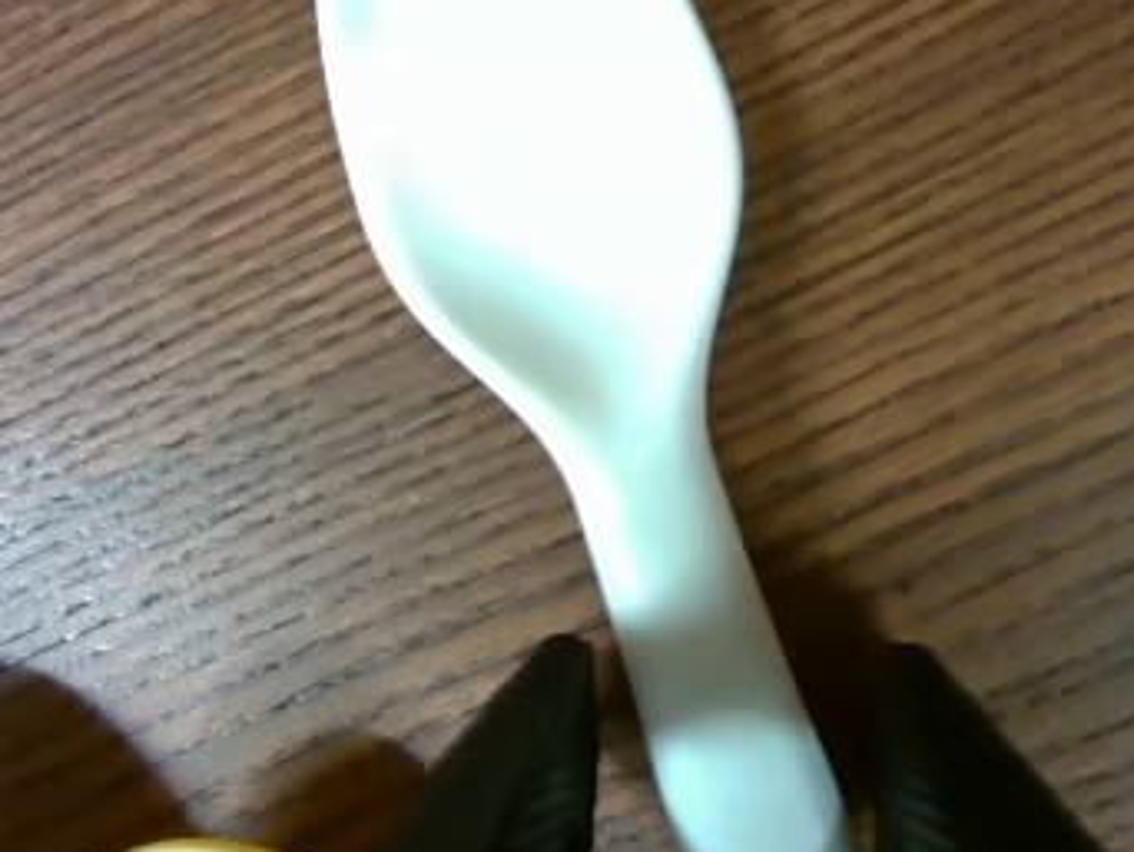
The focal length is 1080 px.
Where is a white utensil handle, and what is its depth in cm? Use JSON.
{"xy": [754, 807], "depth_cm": 9.4}
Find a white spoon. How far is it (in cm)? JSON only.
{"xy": [532, 114], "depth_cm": 9.7}
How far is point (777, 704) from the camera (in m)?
0.095
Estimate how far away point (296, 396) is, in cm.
10.4
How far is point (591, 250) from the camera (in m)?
0.096
